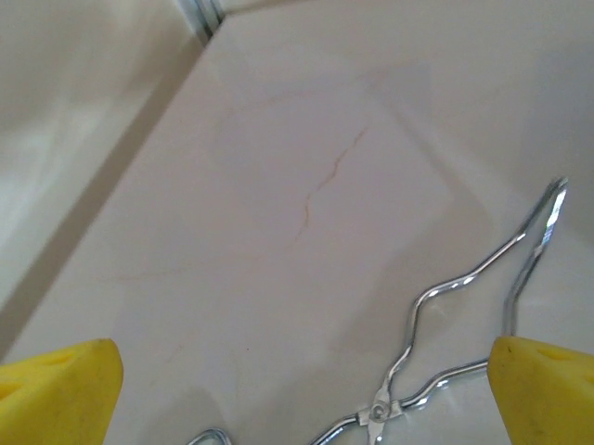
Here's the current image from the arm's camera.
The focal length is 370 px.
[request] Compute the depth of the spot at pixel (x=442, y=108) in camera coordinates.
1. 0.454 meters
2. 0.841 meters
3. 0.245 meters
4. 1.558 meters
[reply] 3
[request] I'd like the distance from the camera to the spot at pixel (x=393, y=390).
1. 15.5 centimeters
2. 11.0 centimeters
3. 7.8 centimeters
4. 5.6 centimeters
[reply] 1
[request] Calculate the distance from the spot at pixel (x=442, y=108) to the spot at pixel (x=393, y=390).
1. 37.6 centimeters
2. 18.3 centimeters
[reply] 2
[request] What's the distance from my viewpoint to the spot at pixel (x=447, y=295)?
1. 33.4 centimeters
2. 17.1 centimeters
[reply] 2
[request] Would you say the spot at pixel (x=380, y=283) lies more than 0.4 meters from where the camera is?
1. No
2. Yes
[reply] 1
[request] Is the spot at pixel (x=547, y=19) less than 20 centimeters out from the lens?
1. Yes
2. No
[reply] 2
